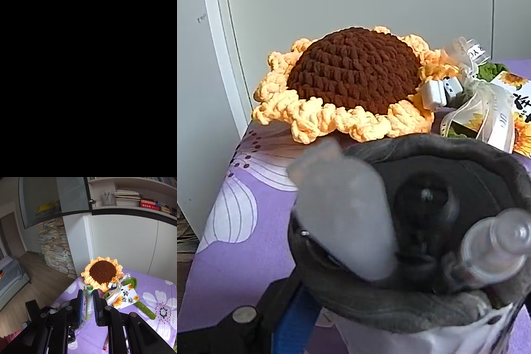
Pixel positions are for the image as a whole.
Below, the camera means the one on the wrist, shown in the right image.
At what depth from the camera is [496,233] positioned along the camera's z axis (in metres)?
0.069

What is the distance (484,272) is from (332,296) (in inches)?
1.44

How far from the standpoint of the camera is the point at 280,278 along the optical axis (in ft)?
0.646

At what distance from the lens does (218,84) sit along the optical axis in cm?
58.8

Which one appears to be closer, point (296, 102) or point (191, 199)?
point (296, 102)

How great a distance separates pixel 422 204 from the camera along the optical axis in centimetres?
7.9

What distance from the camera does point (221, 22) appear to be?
56.9 centimetres

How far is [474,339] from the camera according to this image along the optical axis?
0.246ft

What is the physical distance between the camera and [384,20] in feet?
1.947

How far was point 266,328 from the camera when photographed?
8.0cm

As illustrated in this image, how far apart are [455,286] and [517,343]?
0.332 feet

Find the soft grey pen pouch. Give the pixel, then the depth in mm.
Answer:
(427,298), 71 mm

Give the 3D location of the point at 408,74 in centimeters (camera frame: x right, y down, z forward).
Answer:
(4.8, -9.3, 29.3)

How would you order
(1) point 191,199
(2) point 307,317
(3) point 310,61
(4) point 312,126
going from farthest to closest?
(1) point 191,199 > (3) point 310,61 > (4) point 312,126 > (2) point 307,317

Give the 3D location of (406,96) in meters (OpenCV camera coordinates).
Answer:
(0.045, -0.071, 0.286)

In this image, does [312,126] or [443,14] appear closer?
[312,126]

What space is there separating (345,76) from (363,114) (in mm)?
39

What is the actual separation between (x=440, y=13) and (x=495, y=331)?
63.6cm
